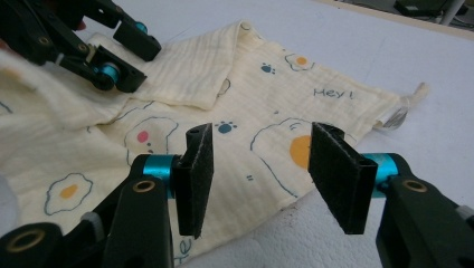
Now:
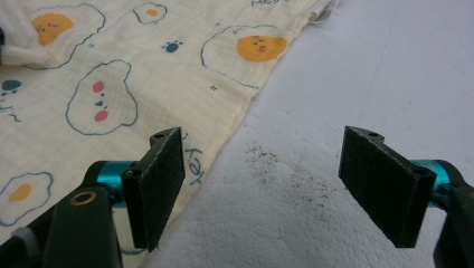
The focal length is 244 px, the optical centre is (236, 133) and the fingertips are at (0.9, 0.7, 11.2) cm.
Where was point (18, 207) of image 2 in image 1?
[61, 203]
